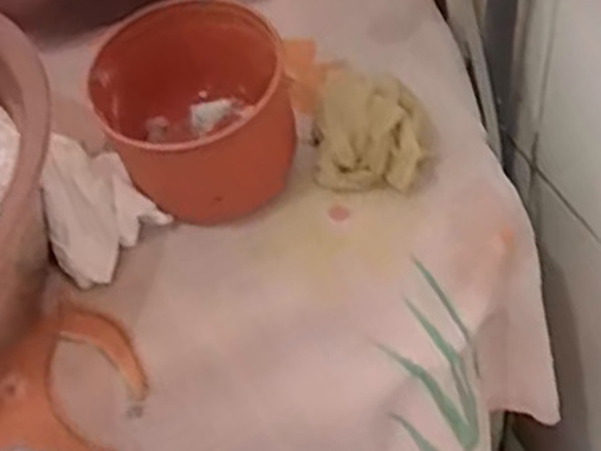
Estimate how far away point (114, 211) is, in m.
0.473
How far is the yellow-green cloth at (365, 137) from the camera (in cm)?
51.0
